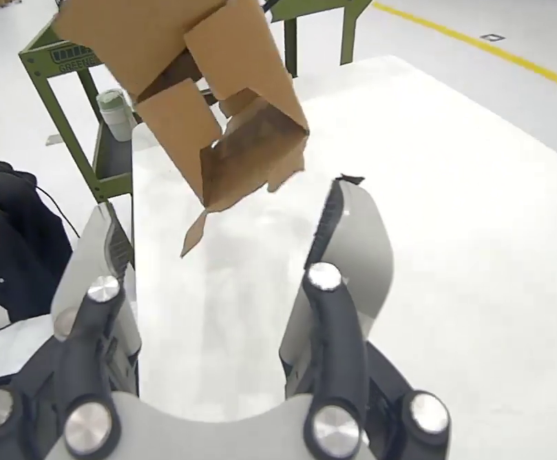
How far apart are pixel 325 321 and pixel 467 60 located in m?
2.727

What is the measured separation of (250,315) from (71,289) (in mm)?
292

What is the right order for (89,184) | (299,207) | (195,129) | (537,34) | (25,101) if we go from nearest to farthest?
1. (195,129)
2. (299,207)
3. (89,184)
4. (25,101)
5. (537,34)

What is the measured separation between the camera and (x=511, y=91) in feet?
6.419

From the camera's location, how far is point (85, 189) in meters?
1.439

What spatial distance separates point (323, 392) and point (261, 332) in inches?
11.58

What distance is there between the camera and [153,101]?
0.153m

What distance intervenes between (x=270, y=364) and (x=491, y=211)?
324 mm

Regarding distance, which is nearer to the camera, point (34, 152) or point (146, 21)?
point (146, 21)

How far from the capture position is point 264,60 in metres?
0.148

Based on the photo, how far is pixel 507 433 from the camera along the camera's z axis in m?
0.284

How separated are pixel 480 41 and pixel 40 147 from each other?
10.102 ft

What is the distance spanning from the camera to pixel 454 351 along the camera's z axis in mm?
328

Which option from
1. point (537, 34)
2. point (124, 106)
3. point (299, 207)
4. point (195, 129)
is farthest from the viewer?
point (537, 34)

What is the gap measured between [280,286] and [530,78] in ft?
7.962

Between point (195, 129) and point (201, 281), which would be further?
point (201, 281)

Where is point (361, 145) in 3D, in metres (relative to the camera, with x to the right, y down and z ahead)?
(0.125, -0.133, 0.536)

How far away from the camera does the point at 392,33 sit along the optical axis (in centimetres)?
265.7

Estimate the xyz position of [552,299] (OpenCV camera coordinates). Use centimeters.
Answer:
(26.6, 6.9, 35.3)

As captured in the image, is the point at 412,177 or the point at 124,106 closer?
the point at 412,177

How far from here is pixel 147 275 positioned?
0.405 meters

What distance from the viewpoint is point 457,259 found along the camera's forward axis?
0.390m

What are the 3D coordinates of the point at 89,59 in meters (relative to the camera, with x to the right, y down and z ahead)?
(-0.354, -0.318, 0.537)
